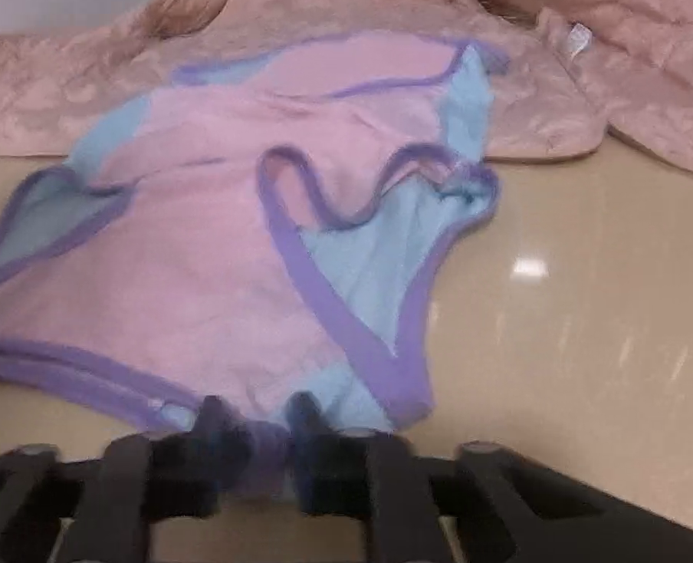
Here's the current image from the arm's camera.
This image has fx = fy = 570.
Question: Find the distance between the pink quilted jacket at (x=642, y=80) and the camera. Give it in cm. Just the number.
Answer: 42.0

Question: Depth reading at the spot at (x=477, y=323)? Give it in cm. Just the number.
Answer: 21.4

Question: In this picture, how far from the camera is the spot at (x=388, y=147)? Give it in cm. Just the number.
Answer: 32.5

